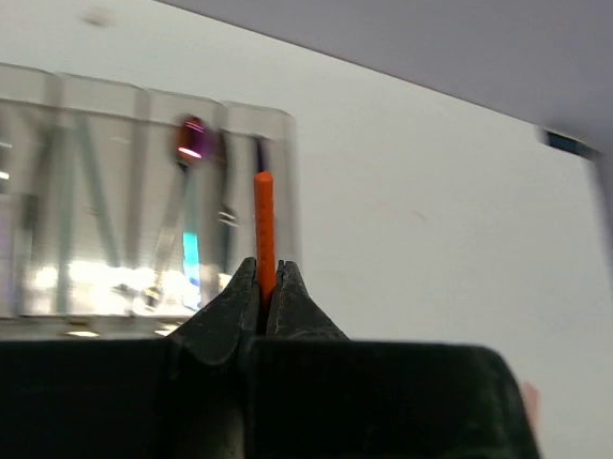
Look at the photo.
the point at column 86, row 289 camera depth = 15.4 inches
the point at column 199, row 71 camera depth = 19.9 inches
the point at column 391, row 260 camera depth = 21.3 inches
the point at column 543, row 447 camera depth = 21.7 inches
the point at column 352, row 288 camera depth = 19.9 inches
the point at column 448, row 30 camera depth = 21.6 inches
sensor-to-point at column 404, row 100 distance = 24.9 inches
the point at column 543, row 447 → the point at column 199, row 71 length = 25.4 inches
